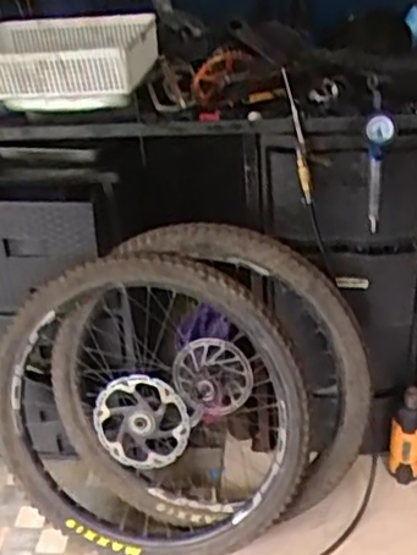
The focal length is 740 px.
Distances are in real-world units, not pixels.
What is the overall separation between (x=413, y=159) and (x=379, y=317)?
0.365 m

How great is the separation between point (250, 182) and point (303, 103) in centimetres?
19.5

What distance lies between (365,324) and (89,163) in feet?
2.239

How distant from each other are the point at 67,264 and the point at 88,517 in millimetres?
561

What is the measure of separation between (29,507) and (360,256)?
95.6 cm

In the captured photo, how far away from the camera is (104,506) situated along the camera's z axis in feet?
5.789

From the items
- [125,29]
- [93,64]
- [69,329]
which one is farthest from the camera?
[69,329]

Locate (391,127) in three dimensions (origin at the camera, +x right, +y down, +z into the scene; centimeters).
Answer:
(31.6, -25.8, 127.3)

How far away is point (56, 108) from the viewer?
56.68 inches

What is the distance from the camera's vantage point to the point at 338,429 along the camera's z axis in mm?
1500

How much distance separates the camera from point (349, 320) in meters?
1.451

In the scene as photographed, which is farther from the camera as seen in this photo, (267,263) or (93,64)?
(267,263)

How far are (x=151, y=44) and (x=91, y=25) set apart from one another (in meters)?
0.129

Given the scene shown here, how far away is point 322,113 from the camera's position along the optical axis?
139.1 centimetres

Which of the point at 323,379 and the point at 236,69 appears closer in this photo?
the point at 236,69

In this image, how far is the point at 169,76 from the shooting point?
149.1cm

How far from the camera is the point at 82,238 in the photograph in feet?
5.252

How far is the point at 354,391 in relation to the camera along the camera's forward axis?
1.471 meters

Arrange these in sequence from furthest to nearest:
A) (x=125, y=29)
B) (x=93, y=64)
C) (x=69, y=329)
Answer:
(x=69, y=329) → (x=125, y=29) → (x=93, y=64)

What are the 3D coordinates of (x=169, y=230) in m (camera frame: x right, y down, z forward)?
(-0.079, -0.096, 1.513)

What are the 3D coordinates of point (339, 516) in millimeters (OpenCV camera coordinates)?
(299, 545, 1658)

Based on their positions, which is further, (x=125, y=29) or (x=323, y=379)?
(x=323, y=379)

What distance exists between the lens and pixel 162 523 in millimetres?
1623
